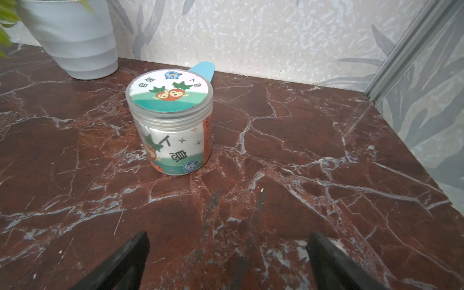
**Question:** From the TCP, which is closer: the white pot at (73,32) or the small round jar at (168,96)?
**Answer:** small round jar

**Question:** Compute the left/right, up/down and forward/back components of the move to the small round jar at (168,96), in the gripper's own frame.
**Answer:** 5.2 cm to the left, then 5.8 cm up, then 9.7 cm forward

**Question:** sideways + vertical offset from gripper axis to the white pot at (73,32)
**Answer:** 23.5 cm to the left, then 12.2 cm up

